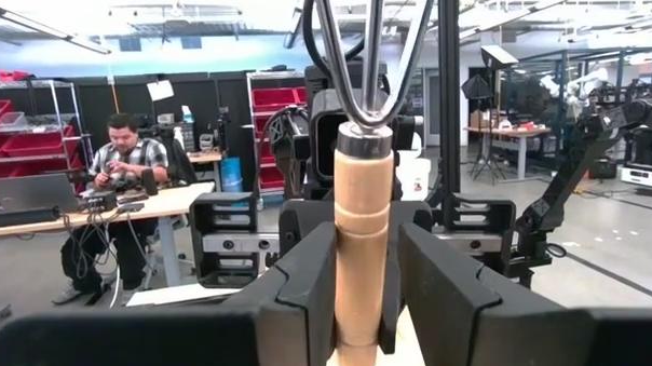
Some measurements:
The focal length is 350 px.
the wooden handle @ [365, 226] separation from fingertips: 0.9 centimetres
